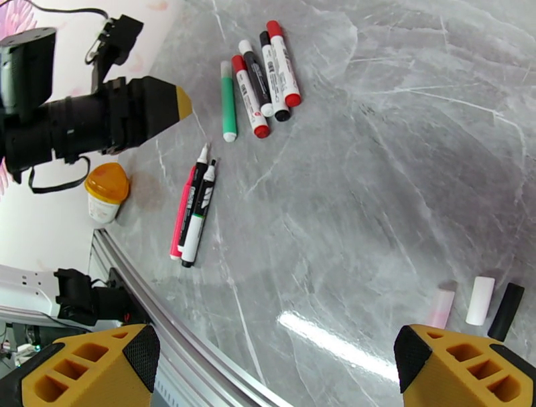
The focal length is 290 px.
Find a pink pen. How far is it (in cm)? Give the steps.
Location: (175, 255)
Opposite edges: (174, 260), (187, 180)
Size in the image = √((187 - 174)² + (260 - 180)²) = 81 px
True size ≈ 10.3 cm
Depth = focal length · true size / size in the image = 290 · 10.3 / 81 = 36.9 cm
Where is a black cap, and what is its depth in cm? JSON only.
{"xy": [264, 37], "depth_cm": 30.9}
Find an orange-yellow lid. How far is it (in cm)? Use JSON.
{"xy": [106, 183], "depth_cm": 47.0}
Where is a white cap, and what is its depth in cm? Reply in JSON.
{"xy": [482, 288], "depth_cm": 13.6}
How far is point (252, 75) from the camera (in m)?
0.309
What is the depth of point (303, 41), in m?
0.286
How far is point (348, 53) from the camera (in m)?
0.246
